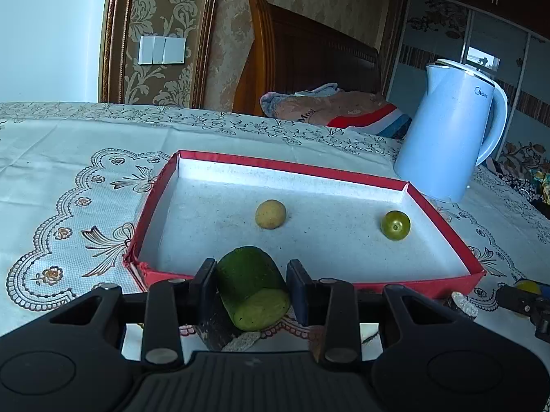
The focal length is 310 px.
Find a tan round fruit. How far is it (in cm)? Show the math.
Pixel: (270, 214)
Edges: (255, 214), (286, 214)
Span in the image = 286 - 255 = 31 px
Actual span: about 3.1 cm
Distance = focal length * actual span / span in the image = 310 * 3.1 / 31 = 31.0 cm
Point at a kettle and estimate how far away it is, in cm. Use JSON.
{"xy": [447, 129], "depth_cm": 42.1}
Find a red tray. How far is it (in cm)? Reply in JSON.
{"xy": [439, 283], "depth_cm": 21.9}
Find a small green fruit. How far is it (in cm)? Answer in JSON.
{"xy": [395, 224], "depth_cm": 30.4}
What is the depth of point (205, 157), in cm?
35.0
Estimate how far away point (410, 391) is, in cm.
4.5
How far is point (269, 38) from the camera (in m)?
1.158
